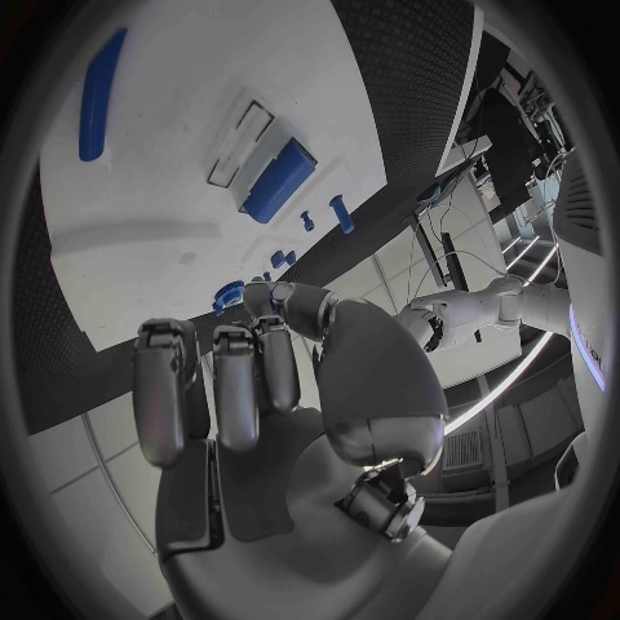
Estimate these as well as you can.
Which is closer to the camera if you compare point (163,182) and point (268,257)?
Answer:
point (163,182)
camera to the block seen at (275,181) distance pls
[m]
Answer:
0.115
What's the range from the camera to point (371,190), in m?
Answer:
0.266
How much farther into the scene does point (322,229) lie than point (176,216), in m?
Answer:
0.193
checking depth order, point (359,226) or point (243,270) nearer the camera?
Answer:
point (243,270)
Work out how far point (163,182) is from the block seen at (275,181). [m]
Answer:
0.082
